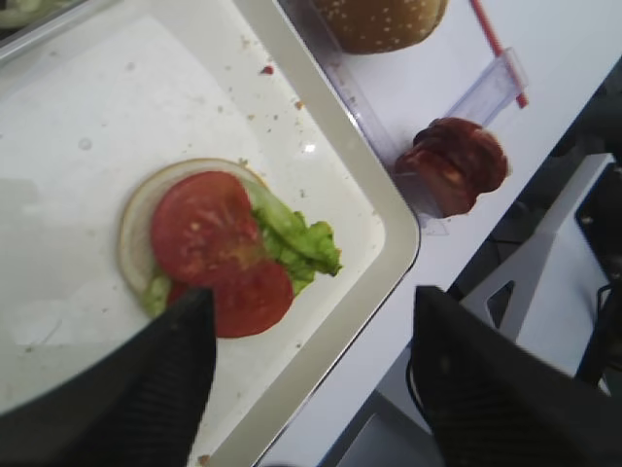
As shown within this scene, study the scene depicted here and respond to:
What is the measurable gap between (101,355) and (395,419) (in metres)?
0.271

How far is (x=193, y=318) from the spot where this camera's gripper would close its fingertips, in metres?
0.034

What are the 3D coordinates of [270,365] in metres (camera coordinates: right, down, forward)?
(-0.025, 0.093, 0.289)

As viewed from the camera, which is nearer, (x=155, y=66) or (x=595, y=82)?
(x=155, y=66)

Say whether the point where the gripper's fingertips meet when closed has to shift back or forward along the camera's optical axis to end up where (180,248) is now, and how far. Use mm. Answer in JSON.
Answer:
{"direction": "forward", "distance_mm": 104}

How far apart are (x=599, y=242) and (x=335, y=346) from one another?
11.02 inches

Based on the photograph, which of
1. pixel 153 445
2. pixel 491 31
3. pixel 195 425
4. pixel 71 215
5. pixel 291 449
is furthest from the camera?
pixel 491 31

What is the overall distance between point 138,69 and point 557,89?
37.6cm

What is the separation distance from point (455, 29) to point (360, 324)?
0.238 m

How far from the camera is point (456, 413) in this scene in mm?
91

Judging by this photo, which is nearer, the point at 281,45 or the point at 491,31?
the point at 281,45

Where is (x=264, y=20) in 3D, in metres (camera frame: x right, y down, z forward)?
(-0.027, -0.108, 0.272)

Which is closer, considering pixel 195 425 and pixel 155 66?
pixel 195 425

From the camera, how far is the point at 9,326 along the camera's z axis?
21.7 centimetres

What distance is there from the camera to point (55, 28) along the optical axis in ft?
0.726

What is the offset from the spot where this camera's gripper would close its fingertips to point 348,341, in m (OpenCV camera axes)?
(0.021, 0.051, 0.169)

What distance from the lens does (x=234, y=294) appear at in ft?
0.769

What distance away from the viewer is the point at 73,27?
22.8cm

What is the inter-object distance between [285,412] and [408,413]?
0.192 meters

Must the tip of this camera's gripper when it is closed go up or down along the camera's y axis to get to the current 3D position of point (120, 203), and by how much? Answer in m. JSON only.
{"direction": "up", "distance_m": 0.032}

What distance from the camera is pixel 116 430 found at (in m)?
0.063

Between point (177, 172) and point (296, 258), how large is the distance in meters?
0.075

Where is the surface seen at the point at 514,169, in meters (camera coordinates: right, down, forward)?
(0.175, -0.036, 0.414)

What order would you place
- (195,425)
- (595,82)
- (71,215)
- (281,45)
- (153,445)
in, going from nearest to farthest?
(153,445) → (195,425) → (71,215) → (281,45) → (595,82)

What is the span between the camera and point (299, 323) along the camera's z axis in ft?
0.981

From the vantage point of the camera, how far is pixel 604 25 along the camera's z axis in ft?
1.593

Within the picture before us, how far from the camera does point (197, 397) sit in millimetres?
104
